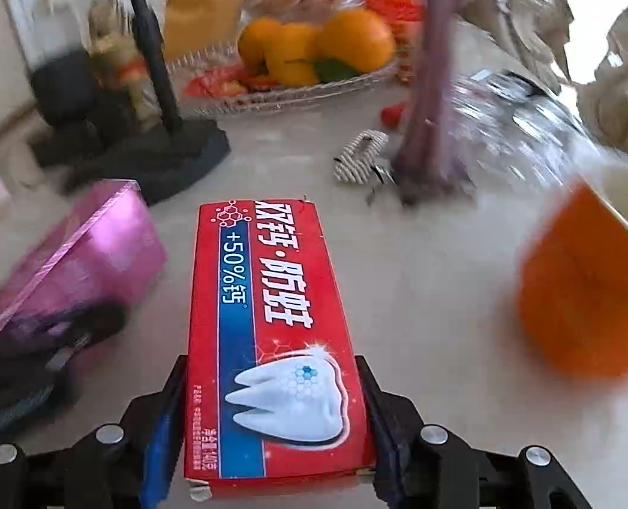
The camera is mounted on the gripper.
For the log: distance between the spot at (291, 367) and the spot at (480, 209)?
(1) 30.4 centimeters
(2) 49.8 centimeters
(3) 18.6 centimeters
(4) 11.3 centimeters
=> 3
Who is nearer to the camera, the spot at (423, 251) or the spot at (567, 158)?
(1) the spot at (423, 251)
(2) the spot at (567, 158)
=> 1
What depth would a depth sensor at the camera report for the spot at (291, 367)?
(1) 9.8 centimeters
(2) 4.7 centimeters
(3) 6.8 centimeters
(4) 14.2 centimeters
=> 1
